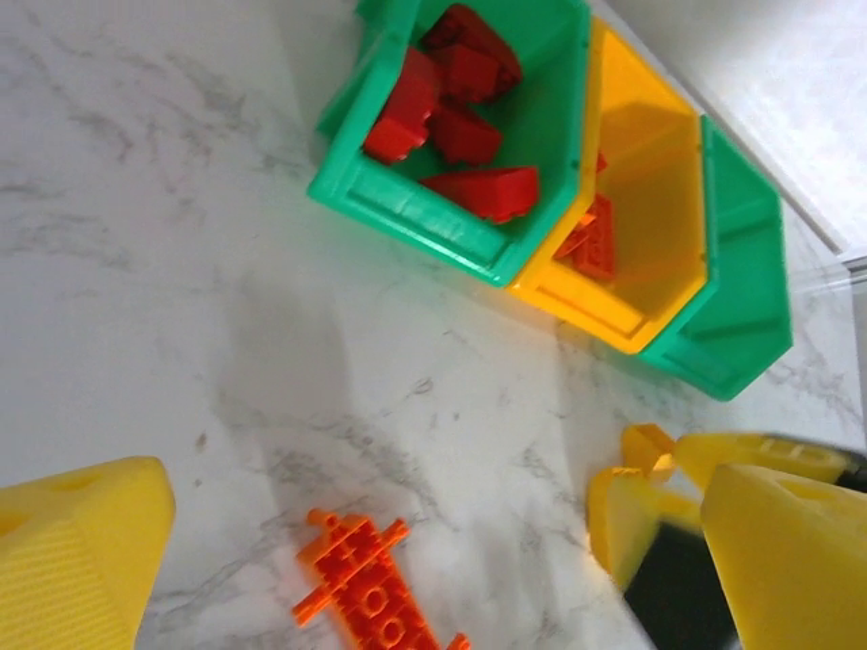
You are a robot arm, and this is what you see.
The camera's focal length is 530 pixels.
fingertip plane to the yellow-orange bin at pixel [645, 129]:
0.35 m
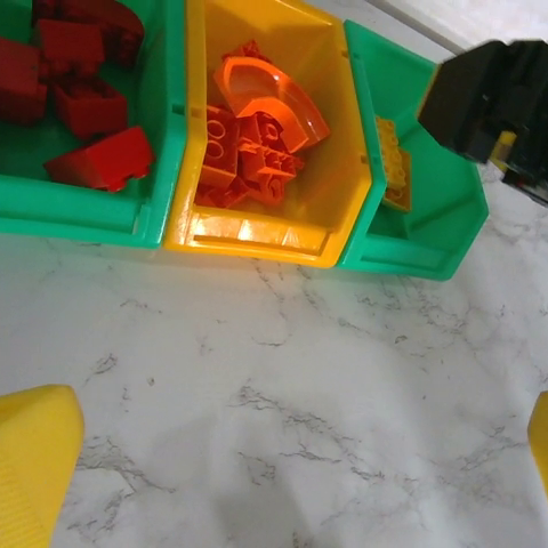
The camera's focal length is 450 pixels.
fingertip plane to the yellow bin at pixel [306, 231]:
0.20 m
